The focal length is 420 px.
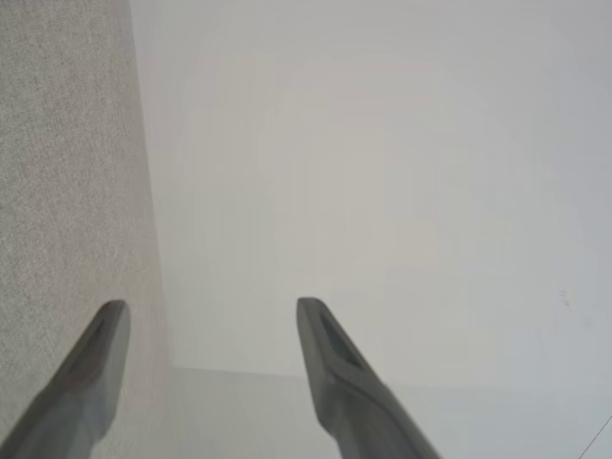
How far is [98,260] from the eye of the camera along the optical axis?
0.239m

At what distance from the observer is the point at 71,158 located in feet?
0.661

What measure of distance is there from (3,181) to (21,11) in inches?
2.88

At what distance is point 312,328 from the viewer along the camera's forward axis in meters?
0.091

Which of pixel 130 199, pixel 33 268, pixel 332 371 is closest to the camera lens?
pixel 332 371

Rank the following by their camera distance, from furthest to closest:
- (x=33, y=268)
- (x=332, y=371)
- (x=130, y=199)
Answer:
(x=130, y=199) > (x=33, y=268) > (x=332, y=371)

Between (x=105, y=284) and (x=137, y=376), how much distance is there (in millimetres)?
119

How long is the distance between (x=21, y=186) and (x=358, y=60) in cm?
35.0

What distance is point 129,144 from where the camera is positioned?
0.994 feet

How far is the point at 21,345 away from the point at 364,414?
16.2cm

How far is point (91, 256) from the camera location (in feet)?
0.756

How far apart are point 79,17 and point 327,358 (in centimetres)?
22.9

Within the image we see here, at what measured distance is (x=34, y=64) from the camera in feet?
0.546

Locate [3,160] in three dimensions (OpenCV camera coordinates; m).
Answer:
(-0.118, -0.028, 0.147)

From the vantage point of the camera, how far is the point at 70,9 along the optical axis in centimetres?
20.0

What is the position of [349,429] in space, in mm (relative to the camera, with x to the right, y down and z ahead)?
(7, 34, 72)

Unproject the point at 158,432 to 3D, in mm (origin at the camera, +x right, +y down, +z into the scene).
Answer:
(-152, 213, 414)

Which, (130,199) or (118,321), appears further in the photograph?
(130,199)

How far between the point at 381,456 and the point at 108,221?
238 mm

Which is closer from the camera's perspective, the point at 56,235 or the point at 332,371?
the point at 332,371

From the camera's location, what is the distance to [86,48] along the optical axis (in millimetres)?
220

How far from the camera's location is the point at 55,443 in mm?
59
